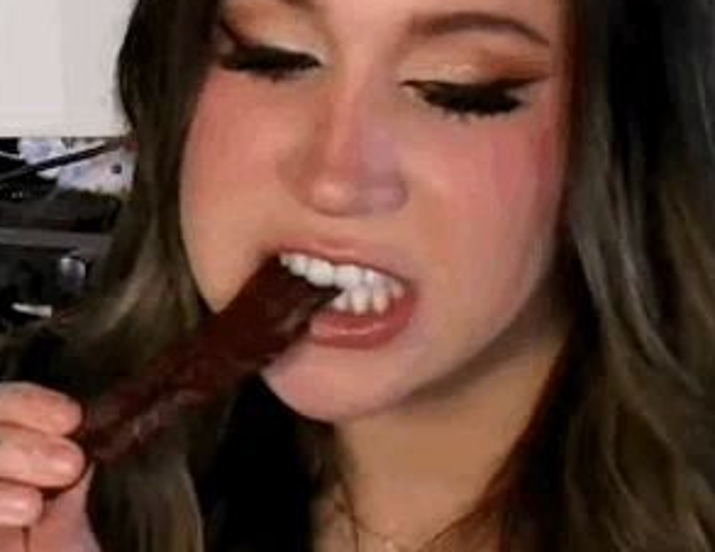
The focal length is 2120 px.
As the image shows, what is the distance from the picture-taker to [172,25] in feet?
3.01

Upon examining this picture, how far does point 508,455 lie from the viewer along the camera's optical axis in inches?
37.9

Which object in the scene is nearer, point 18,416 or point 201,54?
point 18,416

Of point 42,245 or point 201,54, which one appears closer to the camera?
point 201,54

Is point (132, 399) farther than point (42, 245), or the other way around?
point (42, 245)

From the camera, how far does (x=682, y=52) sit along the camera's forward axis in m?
0.88

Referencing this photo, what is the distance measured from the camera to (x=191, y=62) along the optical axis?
2.94 ft

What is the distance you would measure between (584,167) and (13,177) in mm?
550

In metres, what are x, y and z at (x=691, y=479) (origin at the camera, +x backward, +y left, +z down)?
(-0.93, -0.15, 0.09)

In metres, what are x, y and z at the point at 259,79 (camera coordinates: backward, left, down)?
(-0.85, 0.04, -0.08)

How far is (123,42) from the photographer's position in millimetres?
1026

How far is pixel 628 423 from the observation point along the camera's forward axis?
3.06 feet

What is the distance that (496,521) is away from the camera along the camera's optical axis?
0.97 metres

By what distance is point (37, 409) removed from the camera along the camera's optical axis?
75 cm

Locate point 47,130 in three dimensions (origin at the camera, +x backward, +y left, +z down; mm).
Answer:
(-1172, 169, -79)

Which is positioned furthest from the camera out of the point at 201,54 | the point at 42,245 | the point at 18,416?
the point at 42,245

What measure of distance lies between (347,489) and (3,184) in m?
0.40

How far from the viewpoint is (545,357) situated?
949mm

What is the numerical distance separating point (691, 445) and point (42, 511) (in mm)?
297

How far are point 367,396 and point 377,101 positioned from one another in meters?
0.12

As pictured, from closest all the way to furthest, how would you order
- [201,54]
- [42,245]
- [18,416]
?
[18,416] → [201,54] → [42,245]

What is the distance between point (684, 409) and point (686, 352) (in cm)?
2

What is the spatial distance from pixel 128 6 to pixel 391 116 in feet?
1.17
